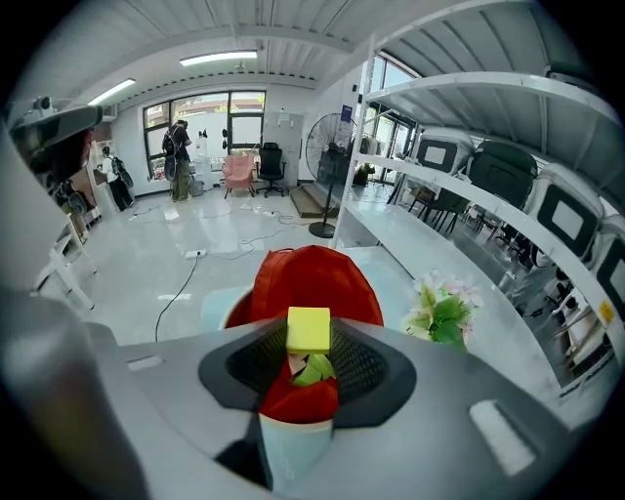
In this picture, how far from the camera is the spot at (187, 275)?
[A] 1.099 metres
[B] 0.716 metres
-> [A] 1.099 metres
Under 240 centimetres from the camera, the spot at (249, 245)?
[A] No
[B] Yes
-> [B] Yes
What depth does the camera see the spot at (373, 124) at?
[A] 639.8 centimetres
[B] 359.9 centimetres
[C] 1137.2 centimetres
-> [B] 359.9 centimetres
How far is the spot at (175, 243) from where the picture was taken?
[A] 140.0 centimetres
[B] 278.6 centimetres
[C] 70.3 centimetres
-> [A] 140.0 centimetres
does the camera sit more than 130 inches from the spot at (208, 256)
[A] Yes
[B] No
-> [B] No
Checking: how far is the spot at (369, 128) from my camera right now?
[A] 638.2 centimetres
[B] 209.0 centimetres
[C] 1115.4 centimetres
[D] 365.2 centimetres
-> [D] 365.2 centimetres
